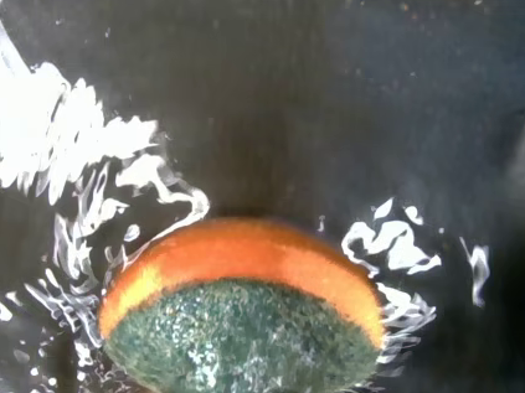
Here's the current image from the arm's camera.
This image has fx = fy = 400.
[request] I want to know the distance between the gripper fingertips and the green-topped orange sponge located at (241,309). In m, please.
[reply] 0.023 m
